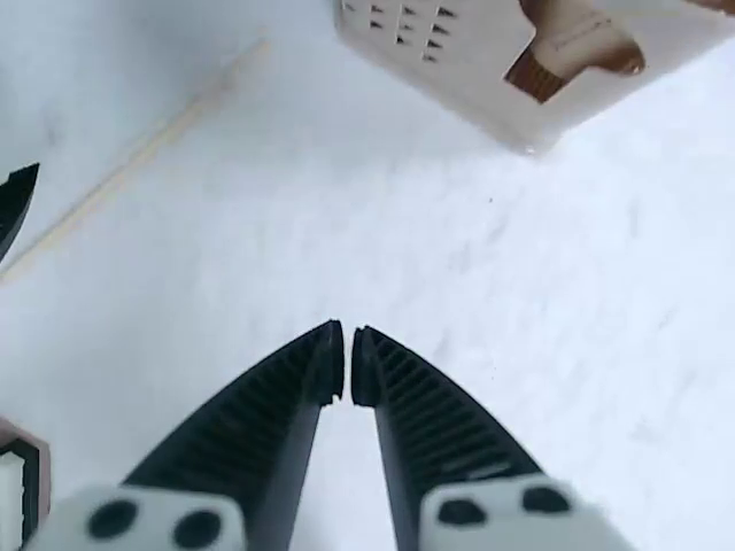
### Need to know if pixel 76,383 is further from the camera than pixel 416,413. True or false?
true

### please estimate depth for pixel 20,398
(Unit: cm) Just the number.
28.7

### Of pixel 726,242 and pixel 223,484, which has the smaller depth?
pixel 223,484

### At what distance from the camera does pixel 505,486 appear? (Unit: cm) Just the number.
8.0

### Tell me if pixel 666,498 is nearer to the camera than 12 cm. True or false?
false

